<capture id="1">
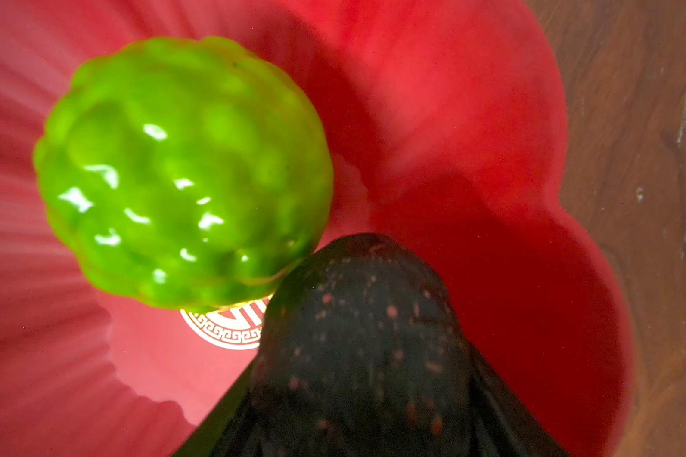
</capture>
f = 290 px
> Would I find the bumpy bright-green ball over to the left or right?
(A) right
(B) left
(B) left
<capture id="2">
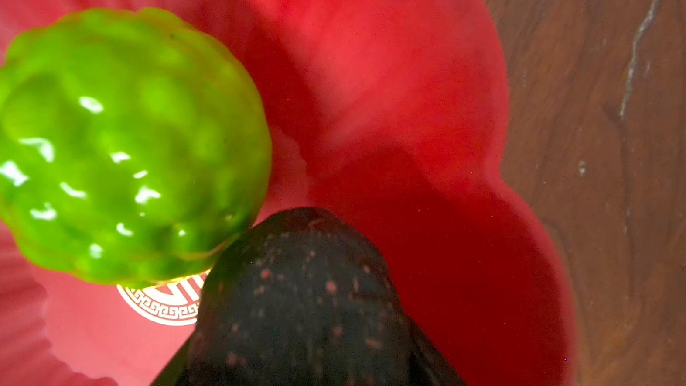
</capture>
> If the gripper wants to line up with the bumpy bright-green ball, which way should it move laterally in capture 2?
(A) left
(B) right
(A) left
